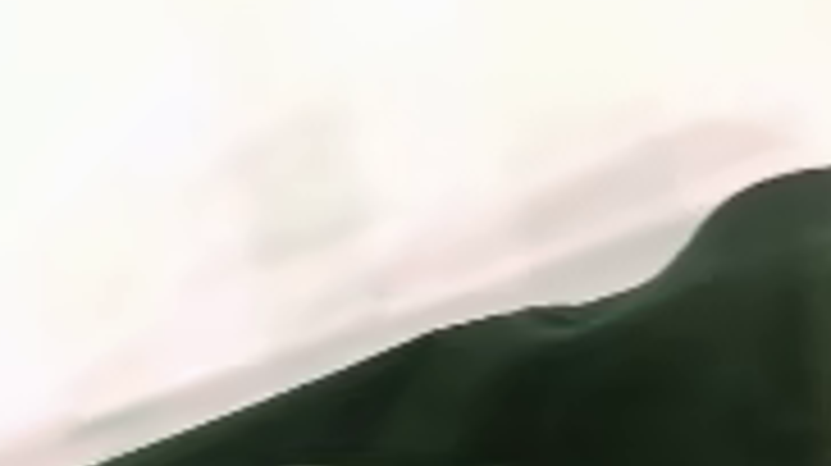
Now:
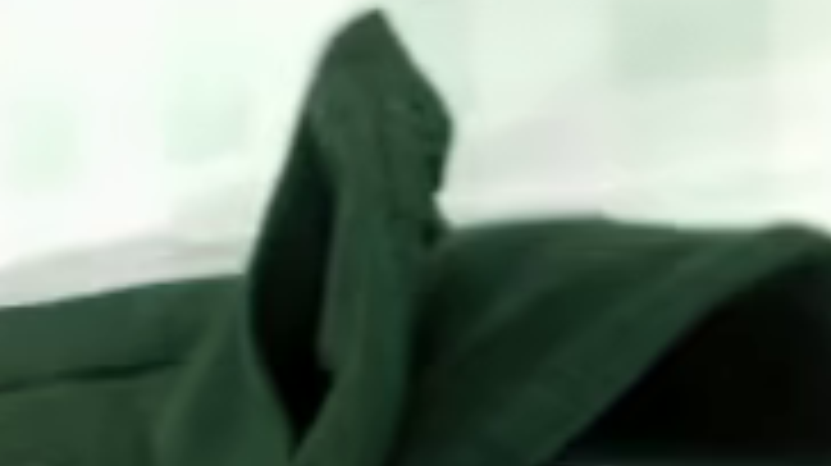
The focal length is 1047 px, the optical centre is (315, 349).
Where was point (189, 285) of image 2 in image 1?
out of view
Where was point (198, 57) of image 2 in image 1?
[71, 231]
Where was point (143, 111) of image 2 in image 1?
[23, 298]
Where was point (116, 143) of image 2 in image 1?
out of view
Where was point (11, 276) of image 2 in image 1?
out of view
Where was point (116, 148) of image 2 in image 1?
[0, 342]
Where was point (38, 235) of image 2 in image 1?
out of view
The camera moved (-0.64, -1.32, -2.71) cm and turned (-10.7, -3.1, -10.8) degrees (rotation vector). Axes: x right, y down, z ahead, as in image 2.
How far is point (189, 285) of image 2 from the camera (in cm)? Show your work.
Same point in image 1: out of view, so can't triangulate
Depth by eye ≈ 34.0 cm
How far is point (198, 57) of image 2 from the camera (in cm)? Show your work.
Same point in image 1: (71, 231)
Lens distortion: small
Without the rotation = (71, 231) rotated by (10.7, 3.1, 10.8) degrees = (167, -11)
Shift in y = -11 - 57 = -68 px
Pixels from centre = -11 - 349 = -360 px
Depth = (focal length * move down - pixels from centre * move ahead) / shift = (1047 * (-1.32) - (-360) * (-2.71)) / (-68) = (-1382.04 - 975.6) / (-68) = -2357.64 / (-68) = 34.7 cm
